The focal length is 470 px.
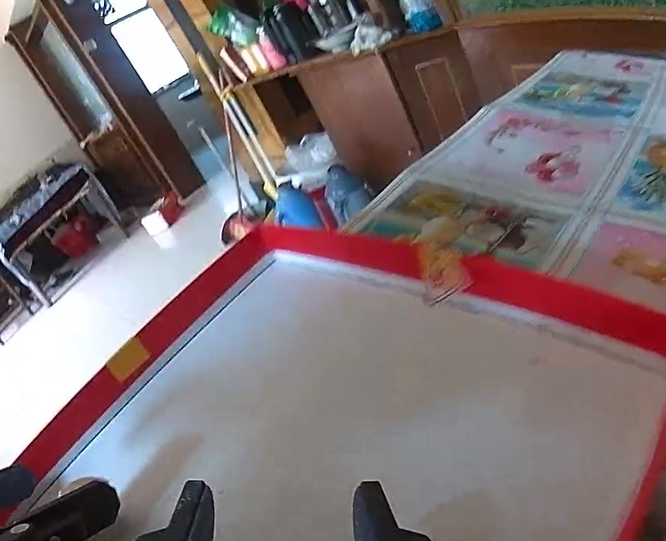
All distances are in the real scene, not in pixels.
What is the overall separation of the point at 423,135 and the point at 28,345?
2.79 metres

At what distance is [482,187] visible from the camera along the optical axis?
325 mm

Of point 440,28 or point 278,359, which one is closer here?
point 278,359

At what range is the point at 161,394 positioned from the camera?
0.25 m

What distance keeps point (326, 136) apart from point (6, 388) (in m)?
2.36

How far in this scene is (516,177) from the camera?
0.32 metres

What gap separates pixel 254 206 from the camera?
2.38 meters

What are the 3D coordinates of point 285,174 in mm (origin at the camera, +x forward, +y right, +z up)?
(1983, -193, 419)

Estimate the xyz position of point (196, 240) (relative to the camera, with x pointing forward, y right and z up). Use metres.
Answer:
(2.737, -0.811, 0.199)

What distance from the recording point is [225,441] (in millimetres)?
205

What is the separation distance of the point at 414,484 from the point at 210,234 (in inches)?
106.74

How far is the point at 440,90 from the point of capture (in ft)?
4.59

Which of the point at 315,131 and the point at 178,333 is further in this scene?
the point at 315,131

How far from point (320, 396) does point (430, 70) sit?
1.39 meters

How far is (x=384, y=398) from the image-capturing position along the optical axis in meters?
0.20

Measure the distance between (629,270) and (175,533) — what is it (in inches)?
9.44

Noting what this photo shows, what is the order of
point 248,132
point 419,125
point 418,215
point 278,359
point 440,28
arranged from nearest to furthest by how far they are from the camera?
point 278,359 < point 418,215 < point 440,28 < point 419,125 < point 248,132

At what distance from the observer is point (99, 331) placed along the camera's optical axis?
2297 mm

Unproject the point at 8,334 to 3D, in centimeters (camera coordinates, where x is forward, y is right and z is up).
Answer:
(310.4, -260.2, -40.0)

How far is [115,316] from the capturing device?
2374 mm

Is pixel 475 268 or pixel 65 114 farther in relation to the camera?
pixel 65 114

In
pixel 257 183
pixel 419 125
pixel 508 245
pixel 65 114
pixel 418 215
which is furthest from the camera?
pixel 65 114

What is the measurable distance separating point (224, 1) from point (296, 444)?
2.11 m
